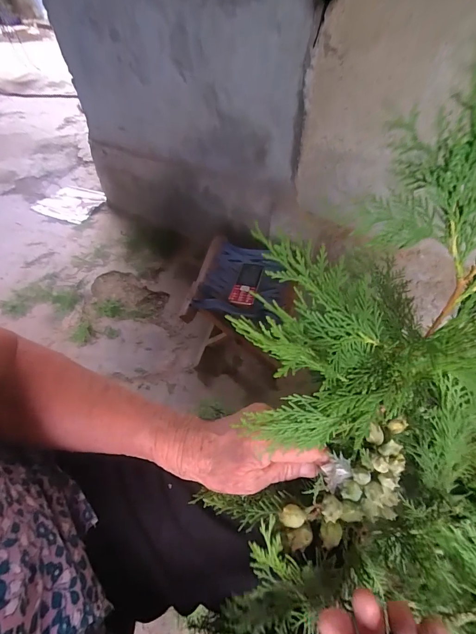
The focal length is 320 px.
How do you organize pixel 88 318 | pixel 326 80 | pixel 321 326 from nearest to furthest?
pixel 321 326, pixel 326 80, pixel 88 318

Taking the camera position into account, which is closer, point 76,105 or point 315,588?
point 315,588

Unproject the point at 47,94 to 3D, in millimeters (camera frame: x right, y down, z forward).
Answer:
(-1262, -1477, 2153)

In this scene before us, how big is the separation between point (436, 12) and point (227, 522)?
82.1 centimetres

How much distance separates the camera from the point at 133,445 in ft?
0.94

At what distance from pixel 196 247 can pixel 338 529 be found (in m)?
0.97

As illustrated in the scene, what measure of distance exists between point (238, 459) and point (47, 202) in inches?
58.41

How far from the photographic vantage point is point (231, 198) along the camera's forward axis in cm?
107.5

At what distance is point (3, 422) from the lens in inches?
10.32

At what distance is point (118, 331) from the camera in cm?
93.5

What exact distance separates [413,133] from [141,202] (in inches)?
48.74

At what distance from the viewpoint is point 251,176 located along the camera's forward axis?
975 mm

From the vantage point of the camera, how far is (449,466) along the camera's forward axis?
0.28m

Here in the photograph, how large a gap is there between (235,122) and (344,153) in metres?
0.30

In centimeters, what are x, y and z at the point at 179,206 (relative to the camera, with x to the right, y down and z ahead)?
(-21.5, -40.8, 120.0)

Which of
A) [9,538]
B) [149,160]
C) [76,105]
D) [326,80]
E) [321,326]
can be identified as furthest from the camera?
[76,105]

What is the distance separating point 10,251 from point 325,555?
4.586 feet

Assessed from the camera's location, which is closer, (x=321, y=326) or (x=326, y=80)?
(x=321, y=326)

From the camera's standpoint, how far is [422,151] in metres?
0.17

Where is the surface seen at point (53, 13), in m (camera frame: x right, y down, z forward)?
(-0.501, -0.822, 0.880)

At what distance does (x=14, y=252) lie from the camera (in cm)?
120.0

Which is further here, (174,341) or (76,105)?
(76,105)

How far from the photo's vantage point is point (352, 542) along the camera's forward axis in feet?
0.86
